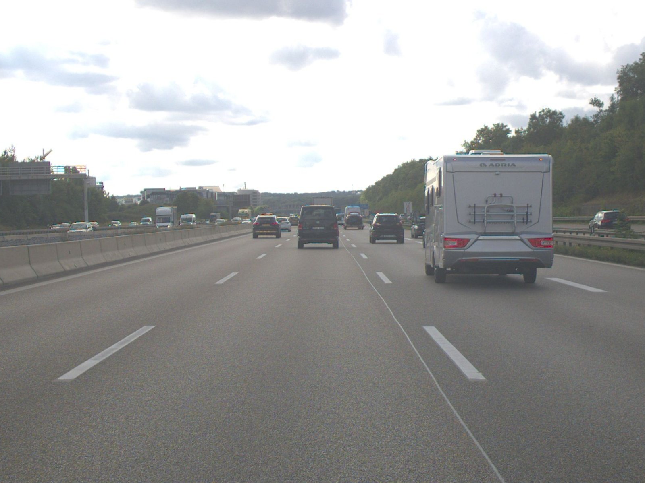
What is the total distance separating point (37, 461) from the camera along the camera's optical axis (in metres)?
8.33

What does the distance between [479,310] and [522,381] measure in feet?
29.4

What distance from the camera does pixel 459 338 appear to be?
16.5 metres

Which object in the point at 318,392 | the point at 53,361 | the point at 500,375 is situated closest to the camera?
the point at 318,392

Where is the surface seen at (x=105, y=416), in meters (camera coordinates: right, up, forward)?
(-1.61, -1.29, 10.22)

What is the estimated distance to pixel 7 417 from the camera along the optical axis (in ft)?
33.6

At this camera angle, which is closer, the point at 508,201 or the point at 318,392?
the point at 318,392

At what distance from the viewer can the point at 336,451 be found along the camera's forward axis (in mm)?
8773

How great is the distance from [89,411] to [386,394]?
245cm

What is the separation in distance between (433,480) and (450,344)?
26.8 ft

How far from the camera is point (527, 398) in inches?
447

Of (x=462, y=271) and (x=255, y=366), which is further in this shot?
(x=462, y=271)

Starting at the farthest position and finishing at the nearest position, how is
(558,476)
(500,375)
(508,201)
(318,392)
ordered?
(508,201) > (500,375) > (318,392) > (558,476)

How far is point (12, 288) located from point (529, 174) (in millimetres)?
10394

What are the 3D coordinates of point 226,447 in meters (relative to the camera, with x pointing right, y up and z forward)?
(-0.62, -1.32, 8.92)

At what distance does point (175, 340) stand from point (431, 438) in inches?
293

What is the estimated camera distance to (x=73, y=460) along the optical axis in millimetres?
8479

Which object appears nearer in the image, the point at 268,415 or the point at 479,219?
the point at 268,415

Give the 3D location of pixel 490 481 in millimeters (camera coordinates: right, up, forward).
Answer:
(954, -1352, 7821)

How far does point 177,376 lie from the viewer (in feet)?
41.9

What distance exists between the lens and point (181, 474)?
8.11m

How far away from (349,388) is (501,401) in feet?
5.00

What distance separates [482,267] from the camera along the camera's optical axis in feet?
90.2
